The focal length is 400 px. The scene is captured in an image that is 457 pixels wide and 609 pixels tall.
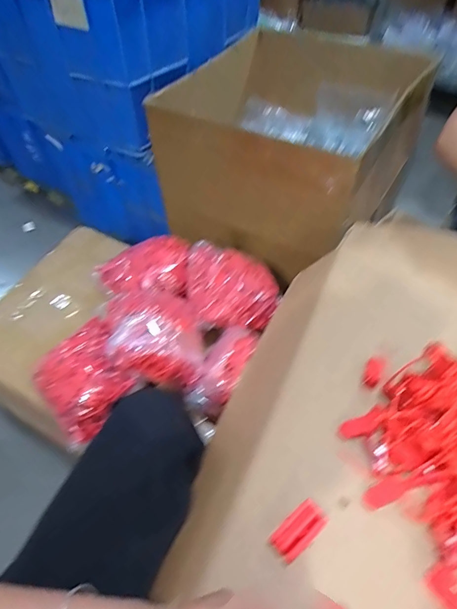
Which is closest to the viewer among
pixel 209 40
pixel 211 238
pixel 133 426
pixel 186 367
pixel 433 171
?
pixel 133 426

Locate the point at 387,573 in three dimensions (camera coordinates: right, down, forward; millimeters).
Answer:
(170, 289, 425)

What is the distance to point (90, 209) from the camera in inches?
58.08

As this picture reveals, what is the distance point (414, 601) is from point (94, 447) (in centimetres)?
40.2

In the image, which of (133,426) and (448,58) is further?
(448,58)

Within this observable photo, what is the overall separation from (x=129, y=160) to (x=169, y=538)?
0.955 meters

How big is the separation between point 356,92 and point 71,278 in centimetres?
94.6

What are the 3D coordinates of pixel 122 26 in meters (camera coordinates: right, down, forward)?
(-0.222, -0.580, 0.826)

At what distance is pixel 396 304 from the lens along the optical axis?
24.65 inches

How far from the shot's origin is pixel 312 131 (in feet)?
4.320

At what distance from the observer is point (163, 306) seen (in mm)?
752

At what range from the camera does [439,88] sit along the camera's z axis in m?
1.749

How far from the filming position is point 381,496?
46.6cm

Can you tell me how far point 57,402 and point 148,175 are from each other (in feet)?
2.241

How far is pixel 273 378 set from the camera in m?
0.599

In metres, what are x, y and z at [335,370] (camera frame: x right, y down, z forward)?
(0.152, 0.094, 0.560)

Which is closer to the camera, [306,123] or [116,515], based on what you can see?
[116,515]

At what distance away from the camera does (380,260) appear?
26.90 inches

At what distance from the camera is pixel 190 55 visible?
1.014 meters

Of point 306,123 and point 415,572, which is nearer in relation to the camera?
point 415,572

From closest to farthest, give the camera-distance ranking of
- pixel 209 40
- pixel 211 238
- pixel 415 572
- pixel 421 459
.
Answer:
pixel 415 572 → pixel 421 459 → pixel 209 40 → pixel 211 238

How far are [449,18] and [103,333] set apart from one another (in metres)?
2.053

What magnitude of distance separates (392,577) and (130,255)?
722 mm
